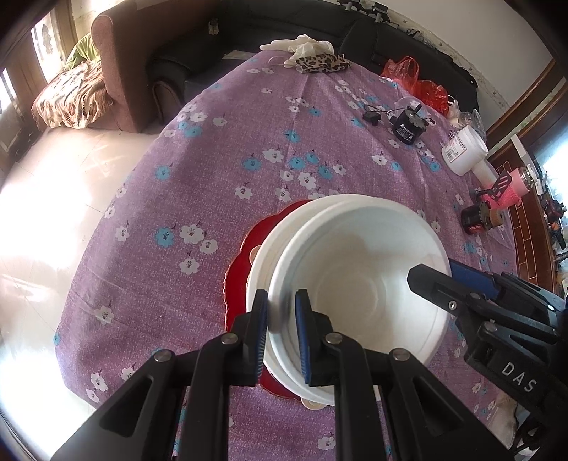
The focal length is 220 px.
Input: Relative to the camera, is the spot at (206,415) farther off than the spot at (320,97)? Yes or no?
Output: no
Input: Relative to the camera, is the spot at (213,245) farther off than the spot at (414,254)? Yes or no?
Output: yes
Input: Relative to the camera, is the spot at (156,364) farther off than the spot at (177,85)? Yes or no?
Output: no
